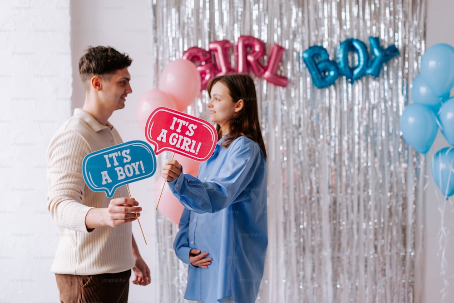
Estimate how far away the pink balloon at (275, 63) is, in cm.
267.0
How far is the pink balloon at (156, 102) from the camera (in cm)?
225.0
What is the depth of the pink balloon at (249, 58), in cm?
264.3
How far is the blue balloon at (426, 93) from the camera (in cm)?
240.2
